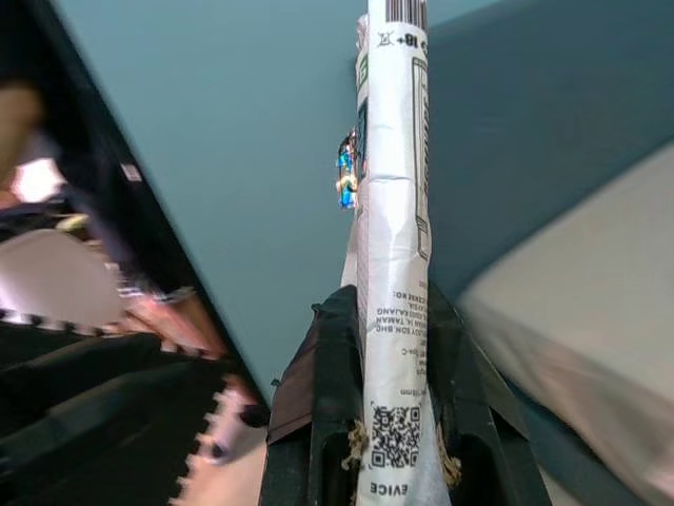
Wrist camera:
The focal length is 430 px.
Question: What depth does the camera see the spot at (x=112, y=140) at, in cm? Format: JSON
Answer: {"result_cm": 69.7}

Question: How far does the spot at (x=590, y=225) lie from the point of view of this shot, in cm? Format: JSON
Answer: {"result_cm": 85.7}

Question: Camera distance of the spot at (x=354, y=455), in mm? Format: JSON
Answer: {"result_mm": 63}

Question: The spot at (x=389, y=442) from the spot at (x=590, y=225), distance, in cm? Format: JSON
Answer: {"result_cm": 93.7}

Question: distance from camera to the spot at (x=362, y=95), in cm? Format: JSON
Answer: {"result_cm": 8.2}

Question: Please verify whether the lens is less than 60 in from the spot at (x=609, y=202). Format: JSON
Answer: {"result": true}

